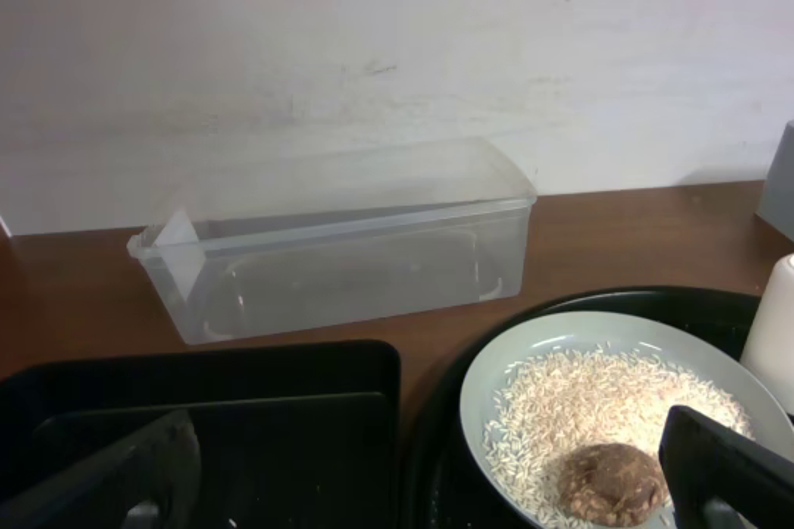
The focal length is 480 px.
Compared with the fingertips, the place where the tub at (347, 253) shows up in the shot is higher.
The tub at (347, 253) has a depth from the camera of 36.2 cm.
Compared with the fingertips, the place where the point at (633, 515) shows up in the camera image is lower.
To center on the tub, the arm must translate left.
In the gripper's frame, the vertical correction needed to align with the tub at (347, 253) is 7.8 cm down.
